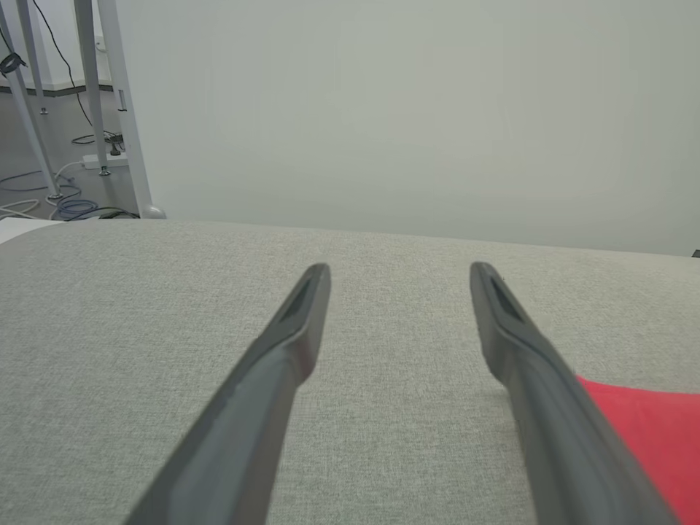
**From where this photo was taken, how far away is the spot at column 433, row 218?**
68.7 centimetres

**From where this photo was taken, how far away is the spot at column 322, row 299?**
9.7 centimetres

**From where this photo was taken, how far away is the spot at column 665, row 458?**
20.7 centimetres

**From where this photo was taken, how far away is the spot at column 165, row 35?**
55.7 centimetres

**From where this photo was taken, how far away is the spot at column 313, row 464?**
20.9 centimetres

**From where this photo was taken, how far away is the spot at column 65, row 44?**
224.3 centimetres

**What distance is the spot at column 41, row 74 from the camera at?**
227.9 centimetres

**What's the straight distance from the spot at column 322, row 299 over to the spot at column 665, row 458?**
26.5 centimetres

